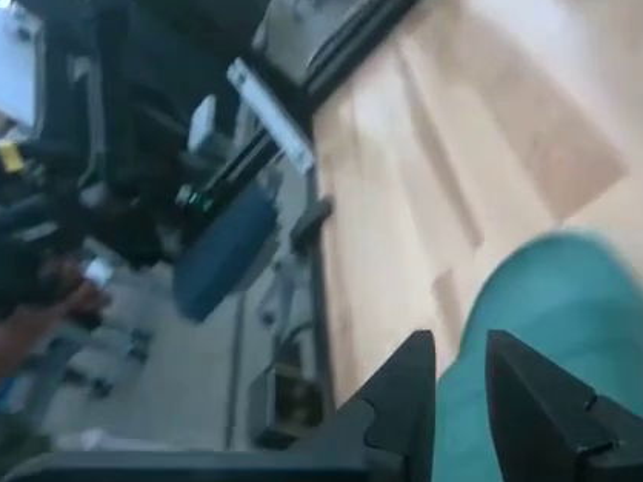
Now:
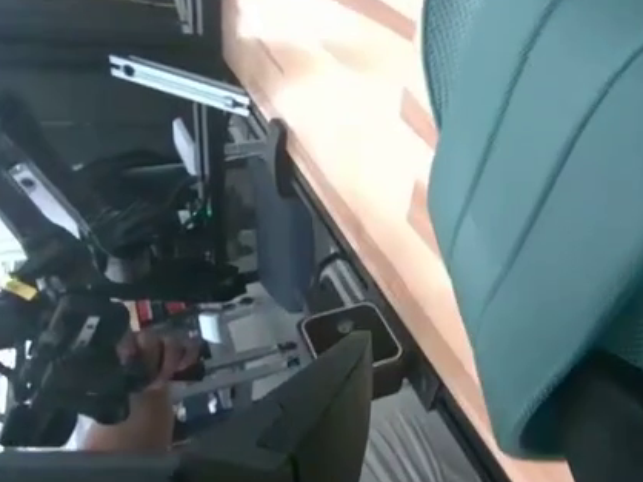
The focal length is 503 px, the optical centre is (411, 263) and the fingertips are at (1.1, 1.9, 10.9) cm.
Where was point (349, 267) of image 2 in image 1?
[314, 341]
